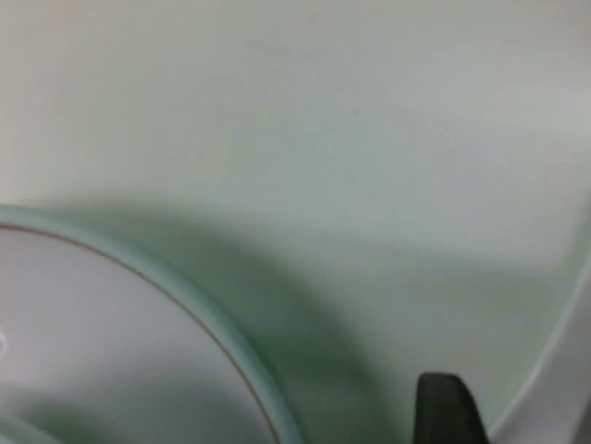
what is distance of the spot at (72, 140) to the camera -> 18.7 centimetres.
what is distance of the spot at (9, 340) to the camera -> 17.6 centimetres.
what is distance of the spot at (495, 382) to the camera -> 16.4 centimetres.
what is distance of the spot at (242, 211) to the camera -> 17.8 centimetres.
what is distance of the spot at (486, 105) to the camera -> 16.7 centimetres.
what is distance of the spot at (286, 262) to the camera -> 17.5 centimetres.
